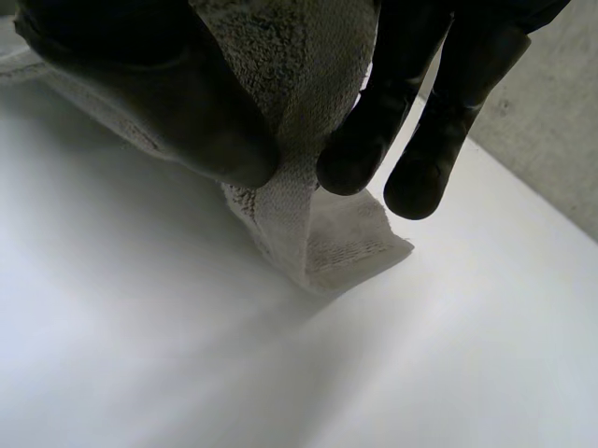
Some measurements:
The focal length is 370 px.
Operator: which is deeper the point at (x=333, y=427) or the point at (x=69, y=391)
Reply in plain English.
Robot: Of the point at (x=333, y=427) and the point at (x=69, y=391), the one sitting further away is the point at (x=333, y=427).
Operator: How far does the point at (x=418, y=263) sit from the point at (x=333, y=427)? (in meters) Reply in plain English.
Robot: The point at (x=333, y=427) and the point at (x=418, y=263) sit about 0.183 meters from each other.
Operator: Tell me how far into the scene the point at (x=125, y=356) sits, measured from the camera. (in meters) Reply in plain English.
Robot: From the lens, the point at (x=125, y=356) is about 0.216 meters away.
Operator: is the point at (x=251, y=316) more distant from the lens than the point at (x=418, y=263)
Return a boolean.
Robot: false
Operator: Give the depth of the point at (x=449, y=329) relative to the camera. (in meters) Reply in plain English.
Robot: The z-distance from the camera to the point at (x=449, y=329) is 0.320 meters.
